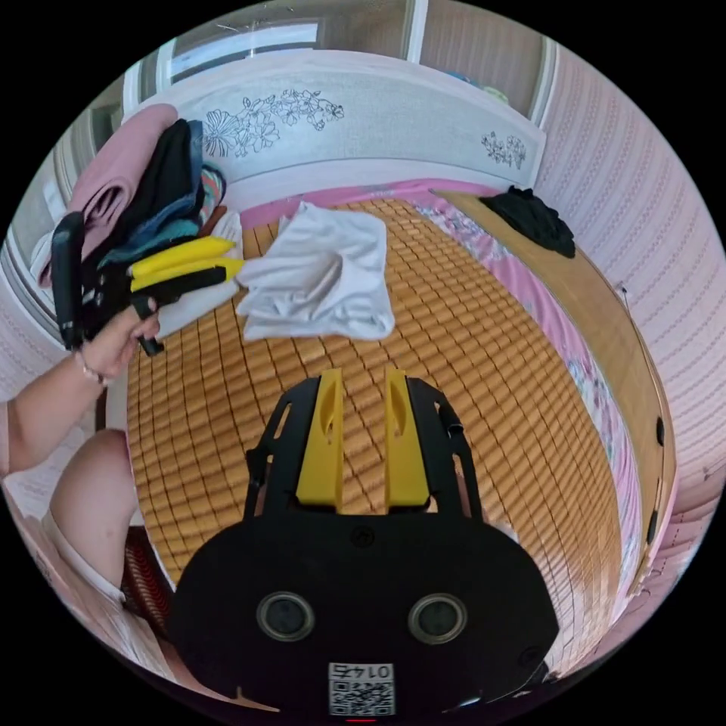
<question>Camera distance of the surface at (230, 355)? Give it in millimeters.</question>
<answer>287 mm</answer>
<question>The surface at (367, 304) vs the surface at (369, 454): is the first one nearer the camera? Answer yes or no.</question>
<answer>no</answer>
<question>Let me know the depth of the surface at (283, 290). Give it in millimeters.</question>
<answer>323 mm</answer>
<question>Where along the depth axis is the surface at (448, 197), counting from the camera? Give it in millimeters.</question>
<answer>587 mm</answer>
